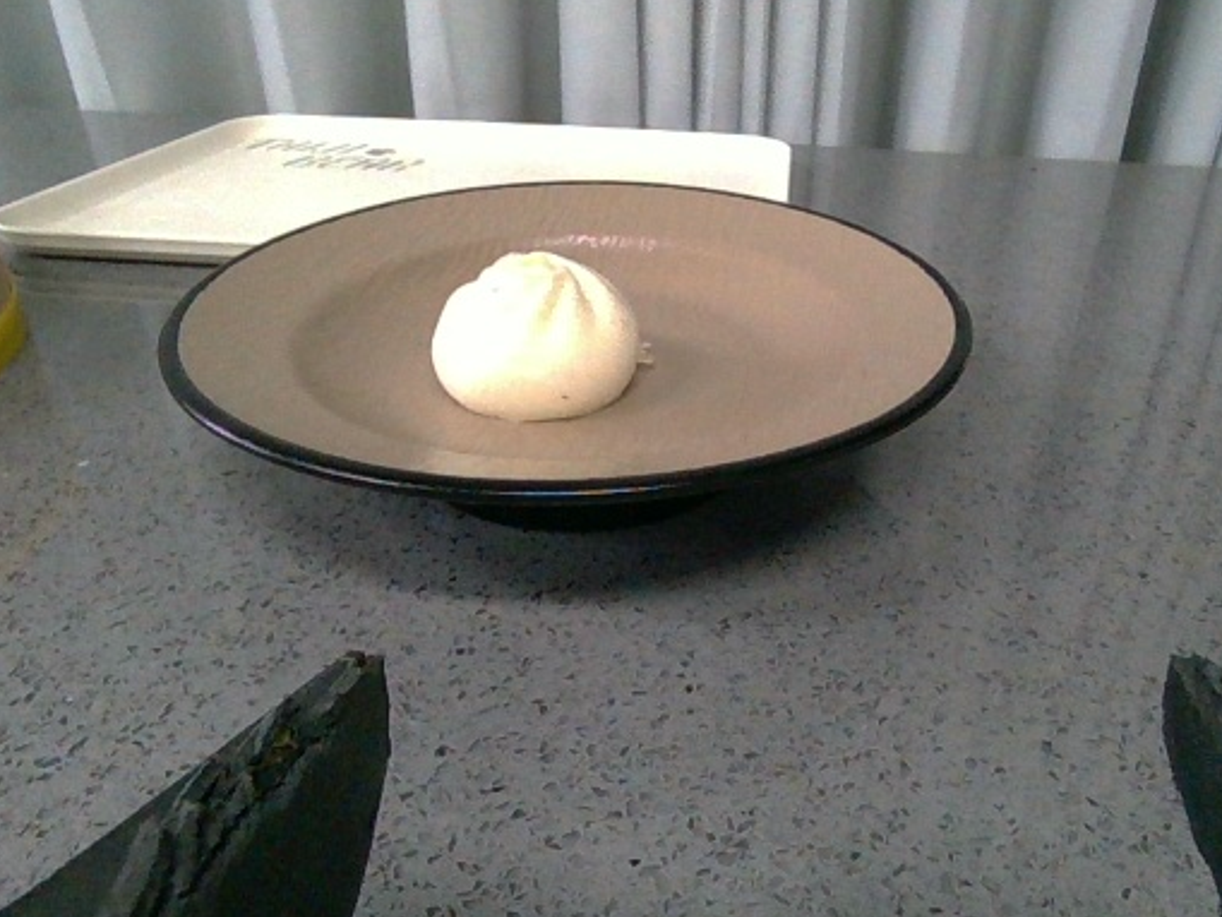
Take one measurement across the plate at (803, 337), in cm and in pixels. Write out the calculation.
Physical span ≈ 20.4 cm
Edge pixels: (164, 375), (969, 321)
Apparent span = sqrt((969 - 164)^2 + (375 - 321)^2) = 807 px
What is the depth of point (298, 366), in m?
0.26
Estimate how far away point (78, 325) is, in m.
0.38
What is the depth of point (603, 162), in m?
0.59
